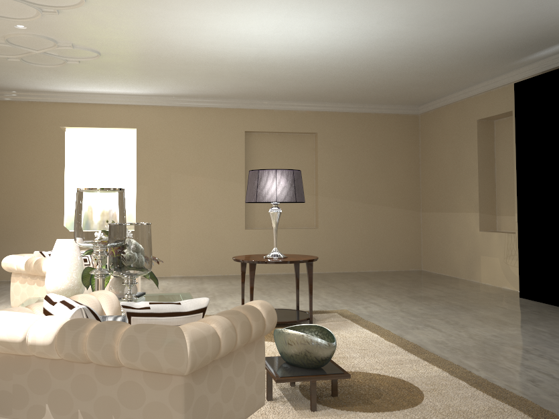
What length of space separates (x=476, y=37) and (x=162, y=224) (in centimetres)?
452

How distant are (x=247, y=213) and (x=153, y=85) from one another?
2202 mm

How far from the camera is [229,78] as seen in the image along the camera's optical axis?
21.9 ft

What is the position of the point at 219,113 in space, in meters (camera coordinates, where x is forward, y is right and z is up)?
(7.93, -0.81, 1.30)

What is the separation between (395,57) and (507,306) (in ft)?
8.37

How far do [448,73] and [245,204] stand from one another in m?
3.19

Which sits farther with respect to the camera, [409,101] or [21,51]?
[409,101]

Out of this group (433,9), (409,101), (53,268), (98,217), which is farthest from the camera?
(409,101)

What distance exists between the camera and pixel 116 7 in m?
4.26

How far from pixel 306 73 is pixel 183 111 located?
2118 millimetres

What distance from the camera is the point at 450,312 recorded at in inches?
202

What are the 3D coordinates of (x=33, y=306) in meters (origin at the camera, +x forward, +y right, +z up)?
(2.11, -0.88, -0.35)

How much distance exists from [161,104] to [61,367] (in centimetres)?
623

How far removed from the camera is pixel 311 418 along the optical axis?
253 centimetres

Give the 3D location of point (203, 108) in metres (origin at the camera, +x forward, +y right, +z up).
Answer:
(7.88, -1.03, 1.36)

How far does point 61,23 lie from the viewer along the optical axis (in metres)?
4.62

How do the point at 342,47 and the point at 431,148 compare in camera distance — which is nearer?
the point at 342,47

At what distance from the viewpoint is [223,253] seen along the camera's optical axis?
7951 millimetres

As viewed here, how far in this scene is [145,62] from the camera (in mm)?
5900

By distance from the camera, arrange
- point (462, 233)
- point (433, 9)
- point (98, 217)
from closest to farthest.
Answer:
point (98, 217) → point (433, 9) → point (462, 233)

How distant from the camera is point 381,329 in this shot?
4359 millimetres

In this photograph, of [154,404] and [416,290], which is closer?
[154,404]

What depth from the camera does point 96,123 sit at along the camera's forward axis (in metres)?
7.57
